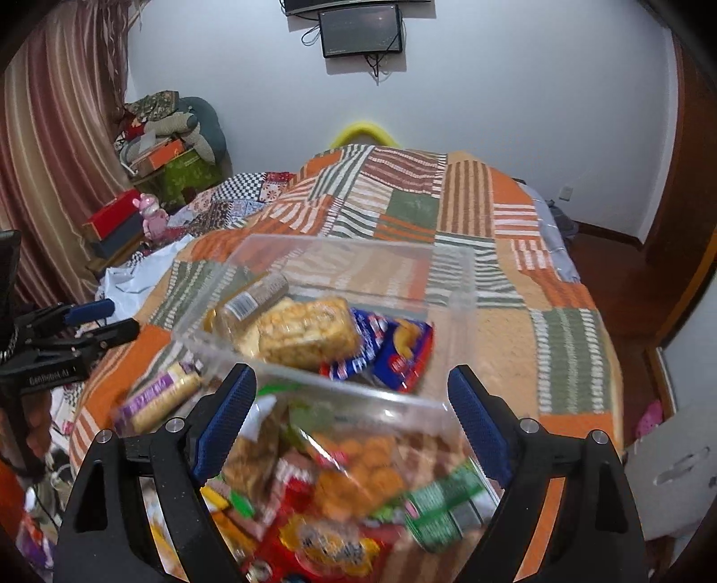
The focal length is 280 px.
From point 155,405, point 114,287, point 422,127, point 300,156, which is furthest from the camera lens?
point 300,156

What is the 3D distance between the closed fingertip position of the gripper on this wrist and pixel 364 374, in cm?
8.2

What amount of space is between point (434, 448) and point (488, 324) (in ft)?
0.46

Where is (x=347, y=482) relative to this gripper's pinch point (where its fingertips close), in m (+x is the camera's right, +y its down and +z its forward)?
(-0.003, 0.077, 0.014)

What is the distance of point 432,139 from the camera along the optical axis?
1.29 meters

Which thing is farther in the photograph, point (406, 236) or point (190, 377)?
point (406, 236)

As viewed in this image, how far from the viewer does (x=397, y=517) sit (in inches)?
5.31

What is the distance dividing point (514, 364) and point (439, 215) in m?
0.41

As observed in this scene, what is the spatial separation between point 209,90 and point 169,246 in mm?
1277

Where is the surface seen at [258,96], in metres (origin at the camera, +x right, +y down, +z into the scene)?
(-0.534, -1.176, 1.238)

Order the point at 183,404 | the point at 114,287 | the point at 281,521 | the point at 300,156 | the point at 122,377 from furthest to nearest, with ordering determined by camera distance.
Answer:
the point at 300,156, the point at 114,287, the point at 122,377, the point at 183,404, the point at 281,521

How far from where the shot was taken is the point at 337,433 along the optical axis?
171 millimetres

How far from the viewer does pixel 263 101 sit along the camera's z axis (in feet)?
4.14

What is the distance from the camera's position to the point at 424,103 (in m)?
1.15

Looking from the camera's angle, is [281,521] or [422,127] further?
[422,127]

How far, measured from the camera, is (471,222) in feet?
1.74

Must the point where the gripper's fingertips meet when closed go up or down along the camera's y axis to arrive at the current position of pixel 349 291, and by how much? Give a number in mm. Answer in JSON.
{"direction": "up", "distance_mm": 44}

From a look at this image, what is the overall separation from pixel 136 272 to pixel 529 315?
0.96 m

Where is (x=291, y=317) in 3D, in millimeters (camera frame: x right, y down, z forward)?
(-47, 16, 217)

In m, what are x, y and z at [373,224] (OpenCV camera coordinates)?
(0.045, -0.143, 0.532)

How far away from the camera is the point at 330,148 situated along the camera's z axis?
4.684ft

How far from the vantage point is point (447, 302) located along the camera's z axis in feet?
0.99

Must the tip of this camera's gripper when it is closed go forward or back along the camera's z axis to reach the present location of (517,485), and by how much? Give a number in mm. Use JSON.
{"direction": "back", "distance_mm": 83}

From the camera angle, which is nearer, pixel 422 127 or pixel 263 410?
pixel 263 410

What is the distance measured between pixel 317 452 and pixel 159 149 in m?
1.70

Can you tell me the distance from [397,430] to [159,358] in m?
0.29

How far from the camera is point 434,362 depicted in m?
0.25
